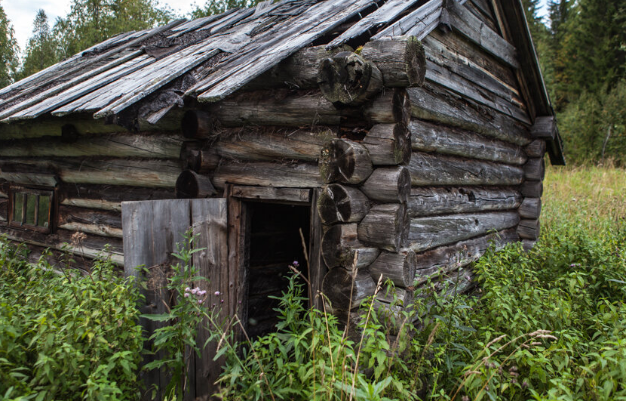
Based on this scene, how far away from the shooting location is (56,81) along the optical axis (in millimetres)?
5585

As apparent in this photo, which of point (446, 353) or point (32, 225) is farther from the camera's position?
point (32, 225)

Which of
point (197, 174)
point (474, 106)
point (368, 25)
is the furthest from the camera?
point (474, 106)

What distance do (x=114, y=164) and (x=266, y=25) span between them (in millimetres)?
2479

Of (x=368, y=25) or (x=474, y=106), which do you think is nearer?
(x=368, y=25)

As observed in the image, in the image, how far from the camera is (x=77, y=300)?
2.71 m

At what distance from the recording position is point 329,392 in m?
2.03

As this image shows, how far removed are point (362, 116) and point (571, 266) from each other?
3.13 m

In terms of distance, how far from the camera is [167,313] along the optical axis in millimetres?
3119

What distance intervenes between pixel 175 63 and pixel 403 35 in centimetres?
243

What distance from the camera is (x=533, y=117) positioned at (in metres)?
6.47

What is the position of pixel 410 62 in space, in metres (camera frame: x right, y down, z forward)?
(0.70, -0.98, 2.84)

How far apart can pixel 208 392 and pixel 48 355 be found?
1461mm

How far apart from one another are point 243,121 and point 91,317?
199cm

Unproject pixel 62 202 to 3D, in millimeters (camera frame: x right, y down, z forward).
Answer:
(-3415, 15, 5596)

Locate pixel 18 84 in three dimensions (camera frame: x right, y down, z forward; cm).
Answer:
(-489, -192, 675)

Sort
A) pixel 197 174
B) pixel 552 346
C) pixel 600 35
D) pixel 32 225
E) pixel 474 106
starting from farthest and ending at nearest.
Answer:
1. pixel 600 35
2. pixel 32 225
3. pixel 474 106
4. pixel 197 174
5. pixel 552 346

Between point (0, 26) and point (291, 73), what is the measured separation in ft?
106

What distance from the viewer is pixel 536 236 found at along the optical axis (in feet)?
20.9

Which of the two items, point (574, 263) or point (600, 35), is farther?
point (600, 35)

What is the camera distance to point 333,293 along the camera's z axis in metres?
3.03

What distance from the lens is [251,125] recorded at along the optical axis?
371cm

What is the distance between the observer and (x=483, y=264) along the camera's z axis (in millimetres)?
4059
